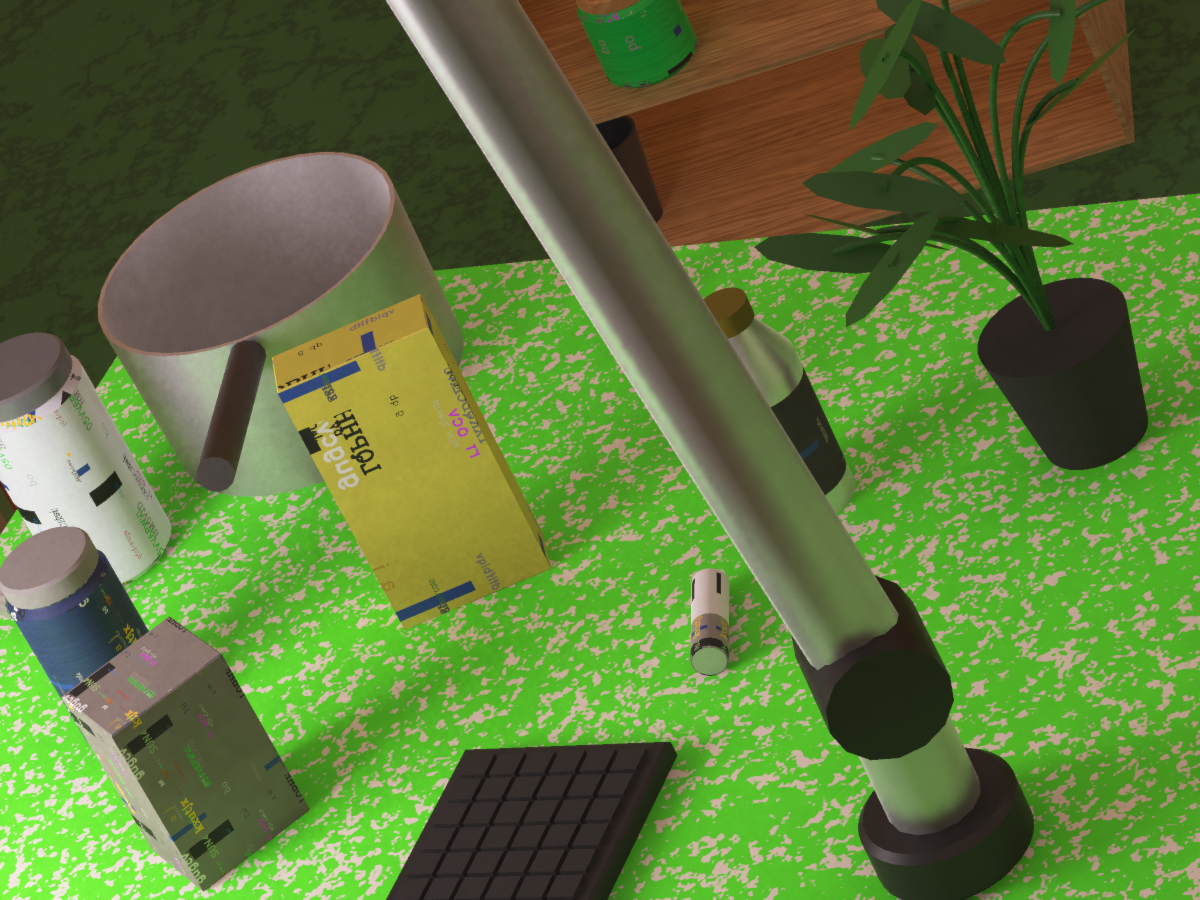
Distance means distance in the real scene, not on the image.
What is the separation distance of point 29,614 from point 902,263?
57.5cm

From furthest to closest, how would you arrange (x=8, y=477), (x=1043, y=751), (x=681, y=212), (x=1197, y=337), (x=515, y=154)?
(x=681, y=212), (x=8, y=477), (x=1197, y=337), (x=1043, y=751), (x=515, y=154)

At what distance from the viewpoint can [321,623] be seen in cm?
276.5

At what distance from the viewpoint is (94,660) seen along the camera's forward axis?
2.695 metres

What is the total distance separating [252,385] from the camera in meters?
2.773

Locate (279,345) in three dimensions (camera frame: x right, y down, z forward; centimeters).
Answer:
(-19.2, -6.3, 282.7)

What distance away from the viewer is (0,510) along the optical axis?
402.2cm

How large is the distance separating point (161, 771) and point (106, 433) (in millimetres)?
338

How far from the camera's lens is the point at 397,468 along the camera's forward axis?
8.748 ft

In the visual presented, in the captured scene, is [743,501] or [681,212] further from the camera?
[681,212]

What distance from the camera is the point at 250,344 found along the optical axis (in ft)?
9.240

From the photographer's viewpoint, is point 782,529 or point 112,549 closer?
point 782,529

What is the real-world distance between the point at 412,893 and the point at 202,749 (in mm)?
155

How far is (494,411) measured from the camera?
113.08 inches

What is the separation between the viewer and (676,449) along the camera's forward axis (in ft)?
7.279

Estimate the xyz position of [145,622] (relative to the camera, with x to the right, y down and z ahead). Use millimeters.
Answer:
(-273, 104, 2838)

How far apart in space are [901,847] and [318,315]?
2.098 ft

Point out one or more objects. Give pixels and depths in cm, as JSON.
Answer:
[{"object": "pot", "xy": [248, 285], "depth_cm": 302.2}, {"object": "box", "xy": [411, 461], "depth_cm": 266.5}]
